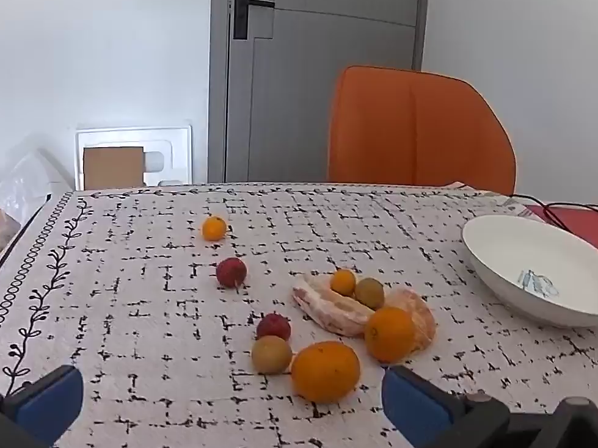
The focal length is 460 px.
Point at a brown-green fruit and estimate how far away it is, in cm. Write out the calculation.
Position in the image: (271, 354)
Edge pixels: (271, 335), (271, 373)
Span in the image = 373 - 335 = 38 px
Real span: about 2.6 cm
Depth = focal length * real span / span in the image = 460 * 2.6 / 38 = 31.5 cm
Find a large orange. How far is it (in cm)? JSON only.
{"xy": [325, 370], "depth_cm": 26.8}
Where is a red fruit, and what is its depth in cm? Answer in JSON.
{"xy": [231, 271], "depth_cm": 37.8}
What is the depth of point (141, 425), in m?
0.257
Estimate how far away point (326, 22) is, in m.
1.587
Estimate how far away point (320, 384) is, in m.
0.268
